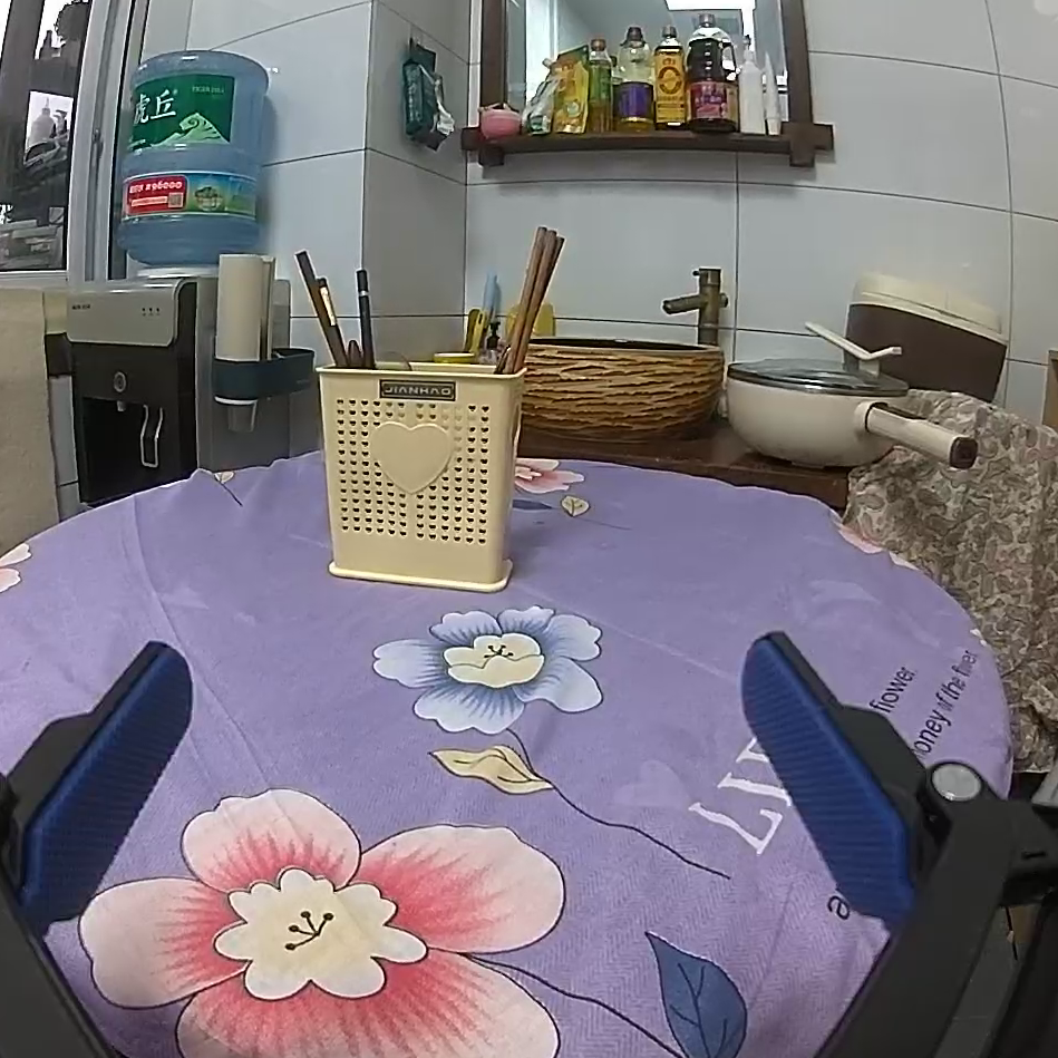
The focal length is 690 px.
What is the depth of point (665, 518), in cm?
62.6
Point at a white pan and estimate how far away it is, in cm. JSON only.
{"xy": [819, 415], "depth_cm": 80.5}
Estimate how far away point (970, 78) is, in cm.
94.0
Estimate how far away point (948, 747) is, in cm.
25.3
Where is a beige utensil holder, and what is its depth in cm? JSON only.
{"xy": [417, 445], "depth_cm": 46.3}
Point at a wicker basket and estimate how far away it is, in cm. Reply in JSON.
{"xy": [610, 390], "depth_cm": 96.8}
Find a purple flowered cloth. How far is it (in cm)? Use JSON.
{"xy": [455, 863], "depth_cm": 21.8}
